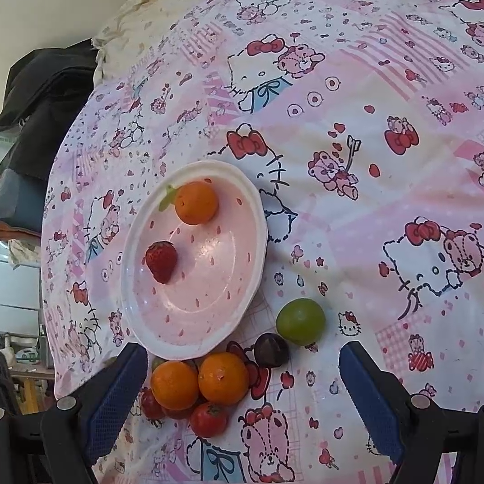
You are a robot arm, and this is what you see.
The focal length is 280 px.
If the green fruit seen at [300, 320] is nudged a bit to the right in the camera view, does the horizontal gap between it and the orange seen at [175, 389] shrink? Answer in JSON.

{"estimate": "no"}

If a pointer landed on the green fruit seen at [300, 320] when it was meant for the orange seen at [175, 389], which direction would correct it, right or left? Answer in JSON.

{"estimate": "left"}

